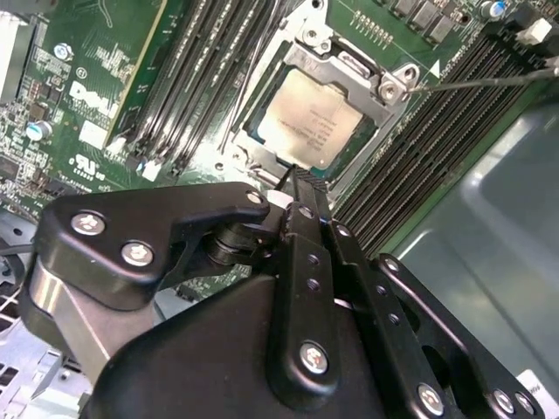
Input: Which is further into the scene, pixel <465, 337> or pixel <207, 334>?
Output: Pixel <465, 337>
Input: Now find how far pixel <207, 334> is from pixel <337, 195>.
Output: 0.147 meters
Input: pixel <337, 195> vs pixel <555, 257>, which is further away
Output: Pixel <337, 195>
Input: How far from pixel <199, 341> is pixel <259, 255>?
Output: 0.055 meters
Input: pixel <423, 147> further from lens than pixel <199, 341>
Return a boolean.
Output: True
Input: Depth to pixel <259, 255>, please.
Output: 0.118 meters
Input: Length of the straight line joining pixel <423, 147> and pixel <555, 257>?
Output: 0.081 meters
